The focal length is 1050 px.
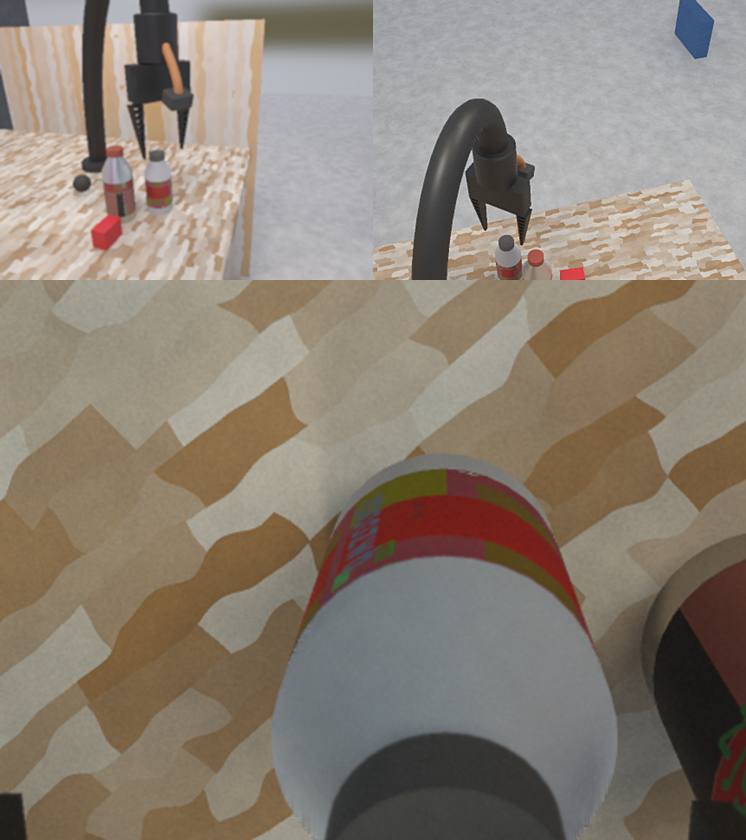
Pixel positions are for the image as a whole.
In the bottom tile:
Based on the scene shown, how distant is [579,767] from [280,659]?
0.381ft

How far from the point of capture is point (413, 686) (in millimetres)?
136

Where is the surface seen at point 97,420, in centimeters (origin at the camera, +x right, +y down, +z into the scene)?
(-6.0, -3.0, 23.0)

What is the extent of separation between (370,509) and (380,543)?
0.028 metres

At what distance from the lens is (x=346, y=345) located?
0.222m

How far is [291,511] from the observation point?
23.4 cm

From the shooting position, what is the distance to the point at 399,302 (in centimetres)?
21.8

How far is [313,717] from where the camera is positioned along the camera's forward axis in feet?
0.474

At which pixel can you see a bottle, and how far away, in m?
(444, 730), 0.131 m

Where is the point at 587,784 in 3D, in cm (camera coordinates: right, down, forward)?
(3.0, 3.1, 14.4)

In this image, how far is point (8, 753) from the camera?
0.846ft

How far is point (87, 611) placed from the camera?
245 mm

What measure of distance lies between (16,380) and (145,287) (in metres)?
0.036

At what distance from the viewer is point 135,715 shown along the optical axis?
0.828 ft
